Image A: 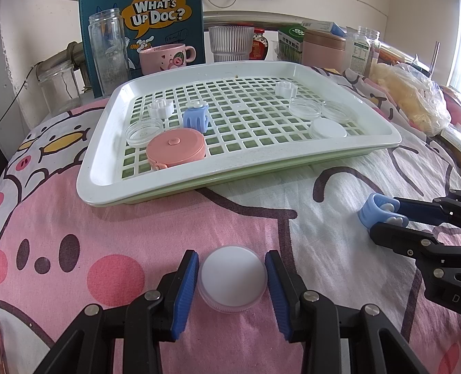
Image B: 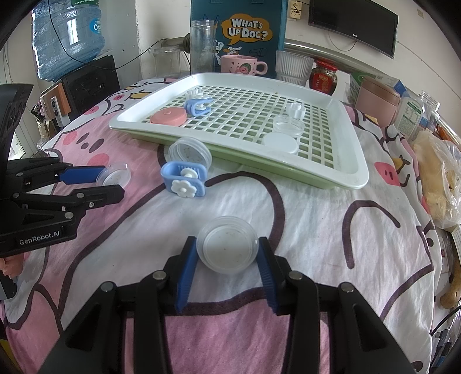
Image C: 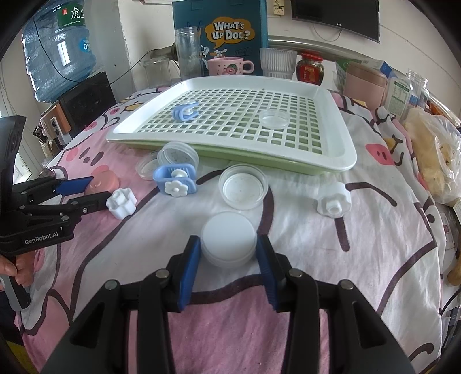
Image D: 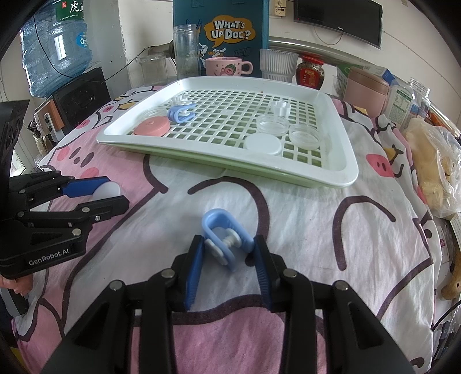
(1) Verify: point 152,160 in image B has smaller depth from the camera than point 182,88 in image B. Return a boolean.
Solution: True
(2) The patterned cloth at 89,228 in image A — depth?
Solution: 13.7 cm.
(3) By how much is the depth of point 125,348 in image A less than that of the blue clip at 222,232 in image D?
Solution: 7.9 cm.
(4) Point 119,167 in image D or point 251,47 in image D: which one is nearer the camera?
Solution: Point 119,167 in image D.
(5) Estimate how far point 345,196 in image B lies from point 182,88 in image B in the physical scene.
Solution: 32.2 cm.
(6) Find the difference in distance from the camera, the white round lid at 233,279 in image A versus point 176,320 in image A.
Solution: 3.8 cm.
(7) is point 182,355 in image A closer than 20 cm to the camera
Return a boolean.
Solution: True
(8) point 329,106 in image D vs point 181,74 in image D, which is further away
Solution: Point 181,74 in image D.
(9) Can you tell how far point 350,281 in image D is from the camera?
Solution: 9.6 cm.
